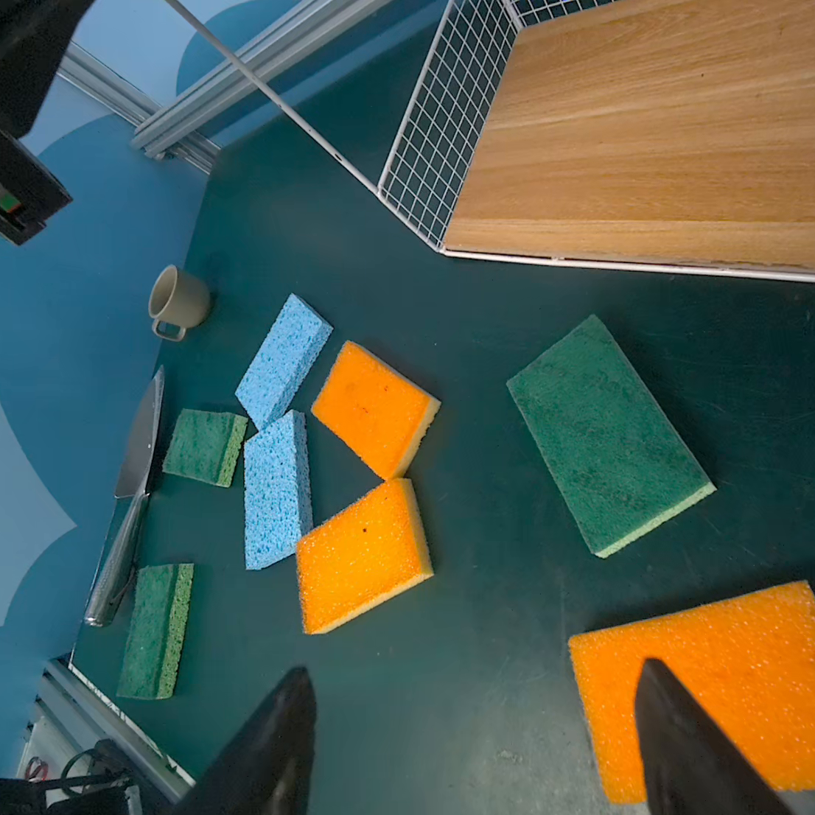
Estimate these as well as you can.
The true width of the orange sponge at column 379, row 413 is 6.9cm.
Straight-line distance, the blue sponge at column 295, row 339 to the green sponge at column 163, row 581: 27.4cm.
